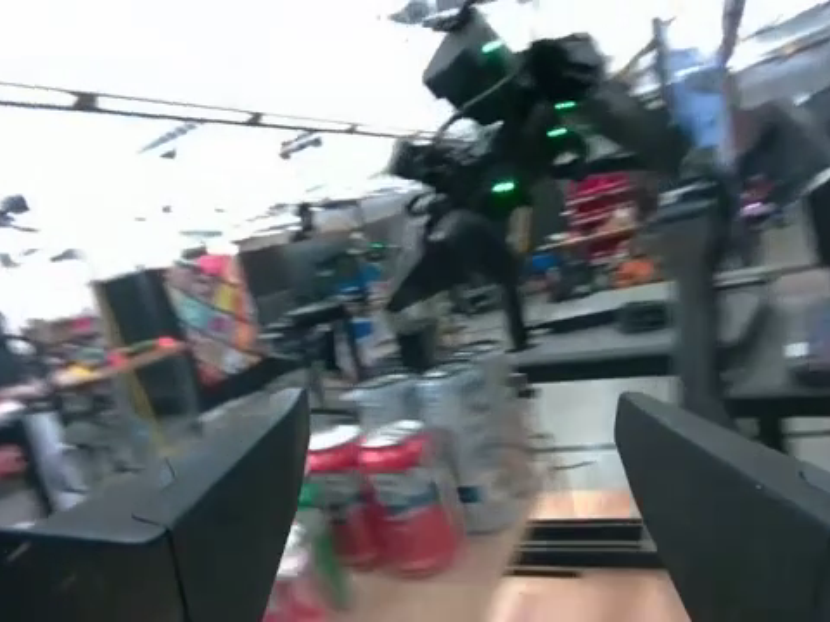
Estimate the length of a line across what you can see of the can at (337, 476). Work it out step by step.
Actual size ≈ 12.4 cm
Edge pixels: (330, 428), (352, 565)
Size in the image = √((352 − 330)² + (565 − 428)²) = 139 px
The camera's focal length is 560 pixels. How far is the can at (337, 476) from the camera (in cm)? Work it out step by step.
Depth = focal length × actual size / size in the image = 560 × 12.4 / 139 = 50.0 cm
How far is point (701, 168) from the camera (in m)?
0.575
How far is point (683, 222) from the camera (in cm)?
60.6
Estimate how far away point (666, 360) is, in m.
0.947
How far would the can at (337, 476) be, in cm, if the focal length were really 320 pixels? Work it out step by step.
Depth = focal length × actual size / size in the image = 320 × 12.4 / 139 = 28.5 cm
